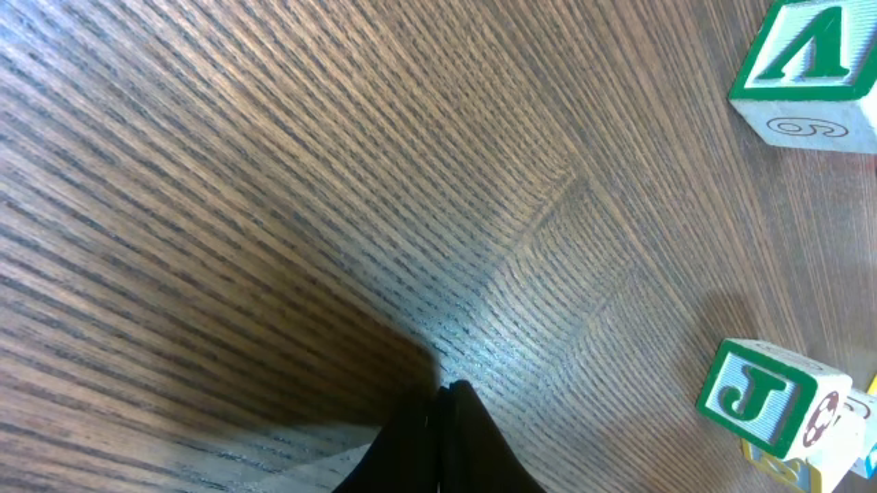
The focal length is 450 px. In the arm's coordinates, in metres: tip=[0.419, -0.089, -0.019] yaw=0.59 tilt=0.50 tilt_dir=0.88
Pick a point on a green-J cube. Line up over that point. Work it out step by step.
Green-J cube: pixel (774, 395)
Going straight down, the gripper lands at: (429, 396)
Error right in the image ≈ 0.116 m
Error up in the image ≈ -0.027 m
Image right, in the arm's axes = (cos(yaw), sin(yaw)) = (cos(0.59), sin(0.59)) = (0.831, 0.556)
Image up, in the arm's axes = (-sin(yaw), cos(yaw)) = (-0.556, 0.831)
Move = error right × image right + error up × image up = 0.116 × (0.831, 0.556) + (-0.027) × (-0.556, 0.831) = (0.111, 0.042) m
Target = tip + move = (0.419, -0.089) + (0.111, 0.042) = (0.530, -0.047) m
Distance to move = √(0.111² + 0.042²) = 0.119 m
Already lined up (within 0.02 m)? 0.119 ≥ 0.02, so no
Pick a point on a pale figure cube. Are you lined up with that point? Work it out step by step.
Pale figure cube: pixel (802, 96)
Going straight down, the gripper lands at: (429, 396)
Error right in the image ≈ 0.093 m
Error up in the image ≈ 0.064 m
Image right, in the arm's axes = (cos(yaw), sin(yaw)) = (cos(0.59), sin(0.59)) = (0.831, 0.556)
Image up, in the arm's axes = (-sin(yaw), cos(yaw)) = (-0.556, 0.831)
Move = error right × image right + error up × image up = 0.093 × (0.831, 0.556) + 0.064 × (-0.556, 0.831) = (0.042, 0.105) m
Target = tip + move = (0.419, -0.089) + (0.042, 0.105) = (0.461, 0.016) m
Distance to move = √(0.042² + 0.105²) = 0.113 m
Lined up (within 0.02 m)? 0.113 ≥ 0.02, so no
